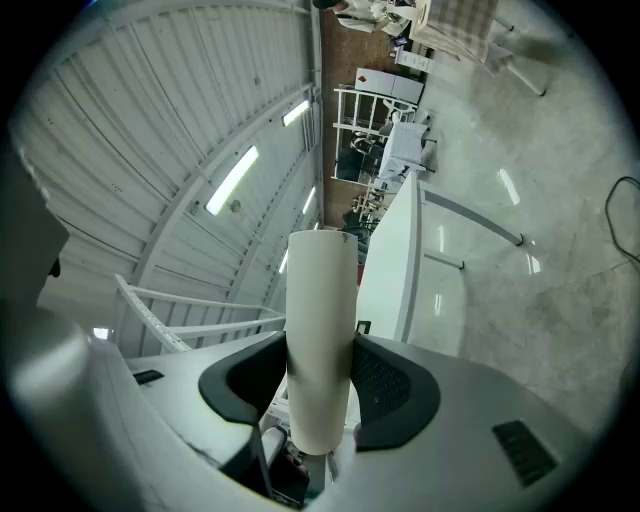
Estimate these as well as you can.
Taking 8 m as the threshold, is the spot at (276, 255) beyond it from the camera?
no

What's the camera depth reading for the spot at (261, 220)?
Depth: 3.25 m.

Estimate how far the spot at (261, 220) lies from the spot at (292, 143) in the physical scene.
Somewhere around 2.19 m.

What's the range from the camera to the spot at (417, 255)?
Its depth is about 0.40 m.

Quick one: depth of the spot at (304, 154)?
Depth: 4.00 m.

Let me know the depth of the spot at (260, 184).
Approximately 2.79 m.

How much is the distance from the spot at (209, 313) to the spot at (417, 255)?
Straight line: 1.46 m.

